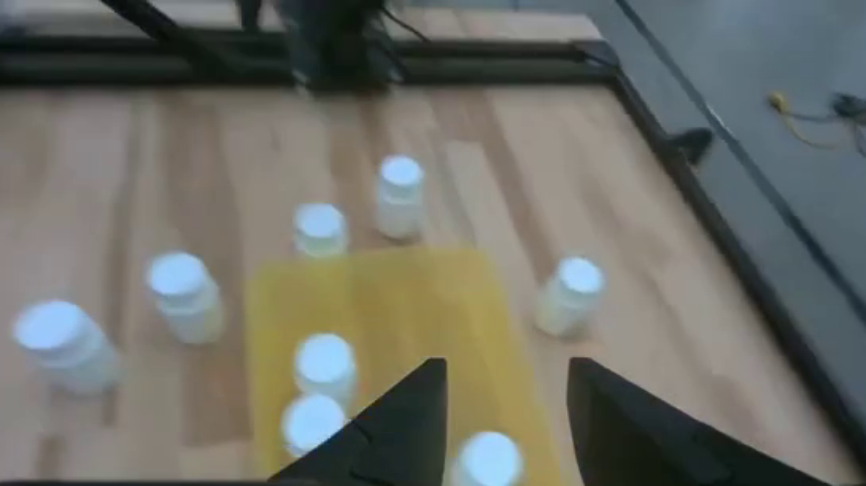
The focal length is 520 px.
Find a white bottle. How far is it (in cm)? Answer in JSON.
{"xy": [56, 332], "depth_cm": 31.8}
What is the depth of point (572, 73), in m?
0.693
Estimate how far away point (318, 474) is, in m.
0.060
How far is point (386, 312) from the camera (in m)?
0.450
